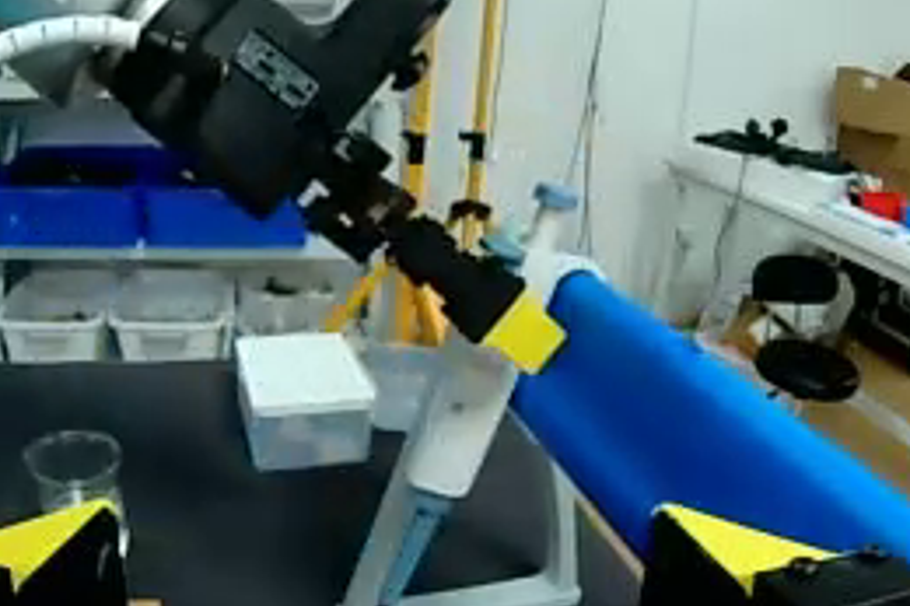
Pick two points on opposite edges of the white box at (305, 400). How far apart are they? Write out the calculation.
True size ≈ 10.6 cm
Edge pixels: (243, 406), (372, 395)
Apparent size = √((372 - 243)² + (406 - 395)²) = 129 px
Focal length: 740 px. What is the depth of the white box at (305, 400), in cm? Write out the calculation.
Distance = focal length × true size / apparent size = 740 × 10.6 / 129 = 60.8 cm
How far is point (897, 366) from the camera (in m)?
2.57
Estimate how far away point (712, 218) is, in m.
2.81
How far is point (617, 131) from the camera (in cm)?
269.4
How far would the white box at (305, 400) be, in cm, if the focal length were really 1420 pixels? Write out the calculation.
Distance = focal length × true size / apparent size = 1420 × 10.6 / 129 = 116.7 cm
